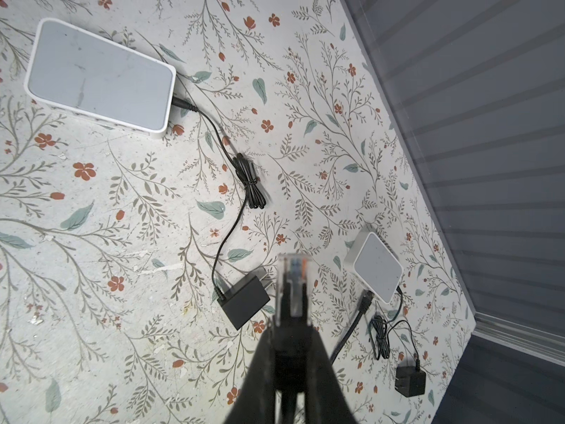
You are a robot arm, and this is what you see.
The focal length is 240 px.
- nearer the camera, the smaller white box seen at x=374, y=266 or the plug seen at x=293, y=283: The plug
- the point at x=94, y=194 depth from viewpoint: 23.4cm
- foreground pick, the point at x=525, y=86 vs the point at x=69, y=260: The point at x=69, y=260
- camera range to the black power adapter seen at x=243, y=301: 27.1cm
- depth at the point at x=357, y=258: 35.8cm
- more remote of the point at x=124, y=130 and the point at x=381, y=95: The point at x=381, y=95
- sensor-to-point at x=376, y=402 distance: 39.6cm
